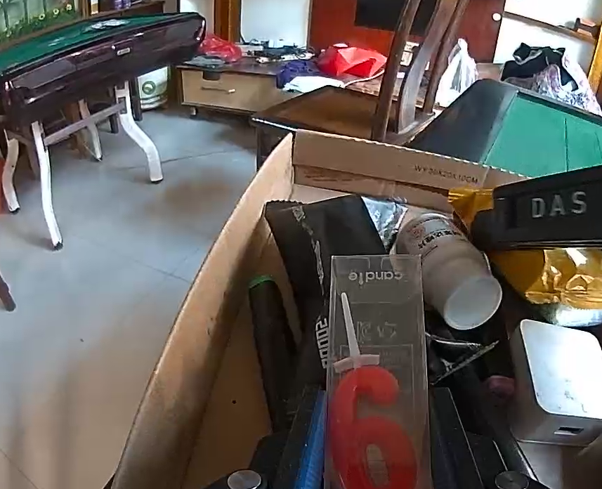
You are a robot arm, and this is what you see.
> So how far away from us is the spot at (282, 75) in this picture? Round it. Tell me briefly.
219 centimeters or so.
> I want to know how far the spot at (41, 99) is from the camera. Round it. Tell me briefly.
Maybe 112 centimeters.
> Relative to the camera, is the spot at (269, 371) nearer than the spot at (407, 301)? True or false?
False.
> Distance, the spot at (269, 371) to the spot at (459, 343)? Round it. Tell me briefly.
About 7 centimeters.
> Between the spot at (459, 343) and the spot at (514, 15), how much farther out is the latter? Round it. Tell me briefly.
Just about 165 centimeters.
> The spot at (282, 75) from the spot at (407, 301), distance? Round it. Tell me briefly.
approx 227 centimeters
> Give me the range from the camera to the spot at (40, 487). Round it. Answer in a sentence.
Its depth is about 81 centimeters.
